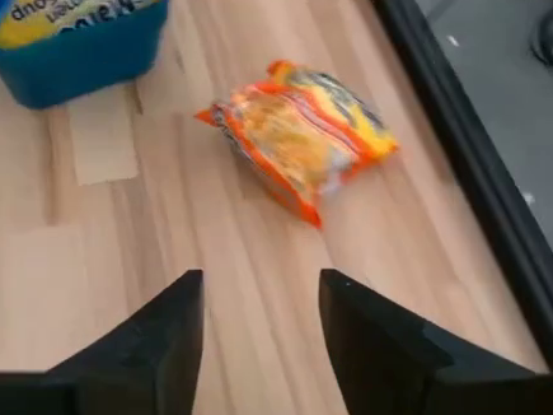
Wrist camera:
### How much distance separates the camera from the spot at pixel (x=293, y=196)? Use a full sentence.
Looking through the camera, the spot at pixel (x=293, y=196) is about 280 mm away.

### What's the z-distance of the spot at pixel (x=375, y=14) from the camera? Use a full sentence.
From the viewpoint of this photo, the spot at pixel (x=375, y=14) is 426 mm away.

### How far would I have to move to get from the spot at pixel (x=24, y=357) to the spot at pixel (x=293, y=196) in a straight line? Use a full sentence.
The spot at pixel (x=24, y=357) and the spot at pixel (x=293, y=196) are 189 mm apart.

### The spot at pixel (x=24, y=357) is how far from the camera? Use a full sentence.
The scene depth at the spot at pixel (x=24, y=357) is 215 mm.

### Report the depth value at the spot at pixel (x=374, y=265). Use a full sentence.
From where the picture was taken, the spot at pixel (x=374, y=265) is about 306 mm away.

### For the spot at pixel (x=177, y=27) and the spot at pixel (x=74, y=341), which is farther from the camera? Use a full sentence.
Comparing the spot at pixel (x=177, y=27) with the spot at pixel (x=74, y=341), the object at greater depth is the spot at pixel (x=177, y=27).

### Depth of the spot at pixel (x=51, y=205) from the viewer? Use a full sentence.
Along the camera's viewing axis, the spot at pixel (x=51, y=205) is 255 mm out.

### what's the real distance the spot at pixel (x=74, y=341) to the spot at pixel (x=375, y=14)
Use a full sentence.
As the crow flies, the spot at pixel (x=74, y=341) to the spot at pixel (x=375, y=14) is 400 mm.

